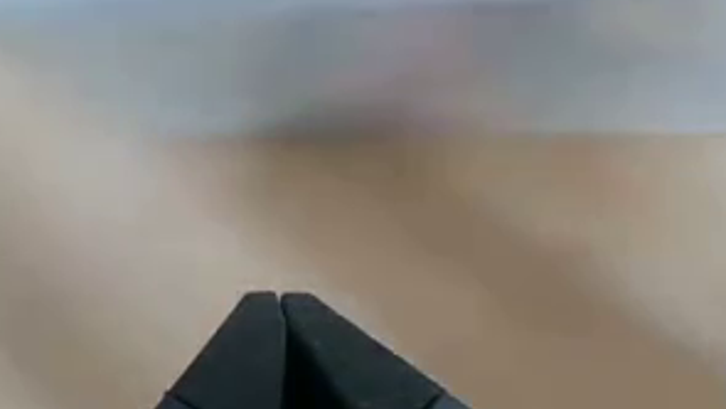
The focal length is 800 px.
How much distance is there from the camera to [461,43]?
0.928 feet

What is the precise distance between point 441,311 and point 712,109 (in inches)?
3.99

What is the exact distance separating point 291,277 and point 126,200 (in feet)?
0.24

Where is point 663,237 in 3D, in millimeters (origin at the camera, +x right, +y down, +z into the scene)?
(86, 10, 256)

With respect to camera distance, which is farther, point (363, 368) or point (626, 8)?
point (626, 8)

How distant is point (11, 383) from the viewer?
0.927 ft

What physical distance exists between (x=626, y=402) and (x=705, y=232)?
0.179 ft

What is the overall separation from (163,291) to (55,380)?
0.175 feet

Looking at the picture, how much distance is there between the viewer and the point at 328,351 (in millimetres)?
85

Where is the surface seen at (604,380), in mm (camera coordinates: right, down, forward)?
(68, 51, 249)

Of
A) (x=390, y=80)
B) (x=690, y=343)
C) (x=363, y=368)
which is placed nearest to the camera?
(x=363, y=368)

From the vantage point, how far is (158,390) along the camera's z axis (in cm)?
27.3

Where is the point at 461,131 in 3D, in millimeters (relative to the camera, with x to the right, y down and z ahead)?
(31, -24, 275)

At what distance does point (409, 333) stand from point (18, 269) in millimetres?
152

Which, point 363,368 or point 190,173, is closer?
point 363,368

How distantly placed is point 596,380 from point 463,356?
3.8cm

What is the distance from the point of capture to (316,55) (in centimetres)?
29.2

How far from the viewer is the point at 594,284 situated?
0.26m

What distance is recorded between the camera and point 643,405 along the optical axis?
246 mm

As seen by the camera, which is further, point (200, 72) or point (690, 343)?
point (200, 72)

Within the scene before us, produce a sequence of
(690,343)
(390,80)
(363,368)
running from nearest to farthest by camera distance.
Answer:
(363,368)
(690,343)
(390,80)

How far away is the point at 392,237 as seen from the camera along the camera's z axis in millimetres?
271

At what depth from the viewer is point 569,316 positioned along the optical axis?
0.26m
